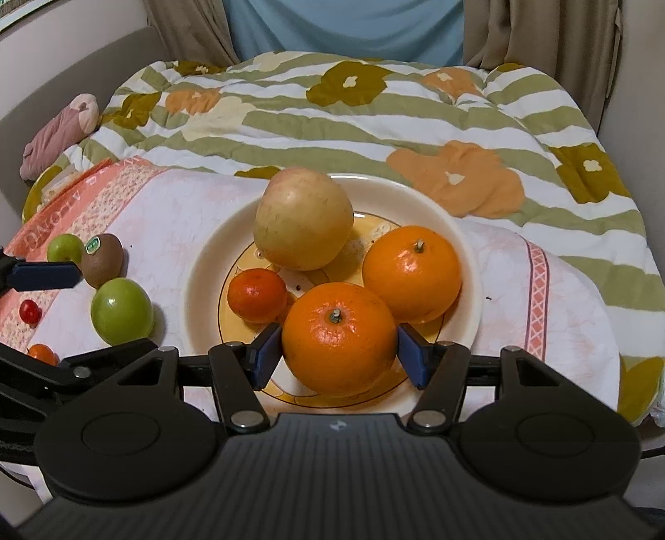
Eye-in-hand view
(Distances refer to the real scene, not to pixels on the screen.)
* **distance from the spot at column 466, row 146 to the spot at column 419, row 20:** 34.3 inches
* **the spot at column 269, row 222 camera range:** 7.5 inches
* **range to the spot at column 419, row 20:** 39.8 inches
